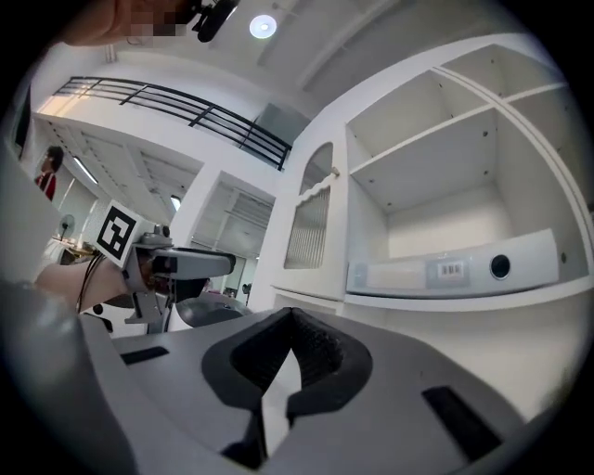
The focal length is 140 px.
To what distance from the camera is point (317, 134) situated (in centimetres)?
141.3

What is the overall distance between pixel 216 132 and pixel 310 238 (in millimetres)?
2469

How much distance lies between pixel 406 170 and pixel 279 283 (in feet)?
1.587

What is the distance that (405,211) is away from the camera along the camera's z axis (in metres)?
0.409

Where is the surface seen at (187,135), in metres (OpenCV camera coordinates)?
(-1.335, -1.273, 1.244)

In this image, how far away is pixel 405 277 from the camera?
168 millimetres

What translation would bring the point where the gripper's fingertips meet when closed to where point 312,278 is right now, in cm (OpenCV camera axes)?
(4.7, 4.1, 21.3)

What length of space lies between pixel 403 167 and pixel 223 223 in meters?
3.426

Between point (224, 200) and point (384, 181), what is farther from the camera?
point (224, 200)

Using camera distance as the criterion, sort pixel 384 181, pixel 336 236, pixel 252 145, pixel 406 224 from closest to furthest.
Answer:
pixel 336 236
pixel 384 181
pixel 406 224
pixel 252 145

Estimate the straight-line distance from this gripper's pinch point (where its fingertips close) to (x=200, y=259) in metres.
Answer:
0.126

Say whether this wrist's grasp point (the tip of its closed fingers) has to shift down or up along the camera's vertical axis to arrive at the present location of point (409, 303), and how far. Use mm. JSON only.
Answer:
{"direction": "down", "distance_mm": 38}

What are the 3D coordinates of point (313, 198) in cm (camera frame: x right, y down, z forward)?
(6.1, -13.5, 45.3)

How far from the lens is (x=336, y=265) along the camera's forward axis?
0.901 ft

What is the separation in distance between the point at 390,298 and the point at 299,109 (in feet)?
13.527

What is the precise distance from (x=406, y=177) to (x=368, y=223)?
16.5 cm

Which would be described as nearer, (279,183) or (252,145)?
(279,183)

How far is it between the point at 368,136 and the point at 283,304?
0.748 meters

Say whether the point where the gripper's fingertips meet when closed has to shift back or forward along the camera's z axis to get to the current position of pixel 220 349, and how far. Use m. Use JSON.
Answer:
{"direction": "back", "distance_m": 0.058}

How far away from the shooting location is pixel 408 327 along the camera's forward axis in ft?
0.927

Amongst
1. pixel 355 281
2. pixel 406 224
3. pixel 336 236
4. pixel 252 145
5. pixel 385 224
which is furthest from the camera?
pixel 252 145

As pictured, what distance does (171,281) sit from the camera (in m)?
0.153

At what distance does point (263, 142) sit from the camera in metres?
2.184

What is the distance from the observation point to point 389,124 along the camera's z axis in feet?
1.326

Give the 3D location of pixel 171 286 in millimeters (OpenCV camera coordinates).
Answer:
(-174, 67, 154)

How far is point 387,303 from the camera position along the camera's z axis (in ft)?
0.584

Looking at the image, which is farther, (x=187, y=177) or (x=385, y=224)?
(x=187, y=177)
